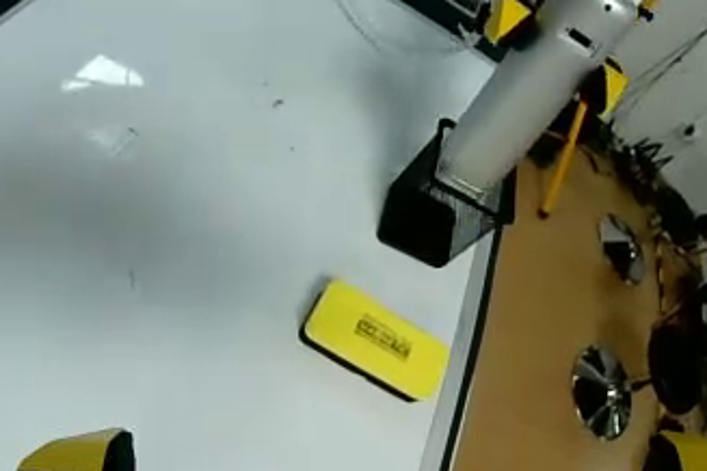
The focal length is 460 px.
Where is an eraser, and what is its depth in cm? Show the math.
Location: (377, 338)
Edges: (312, 304), (442, 381)
Size in pixels = sqrt((442 - 312)^2 + (381 - 304)^2) = 151 px
True size: about 11.7 cm
Distance from the camera = focal length * true size / size in pixels = 460 * 11.7 / 151 = 35.6 cm
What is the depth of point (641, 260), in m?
2.102
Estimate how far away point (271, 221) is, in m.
0.363
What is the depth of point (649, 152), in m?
2.556
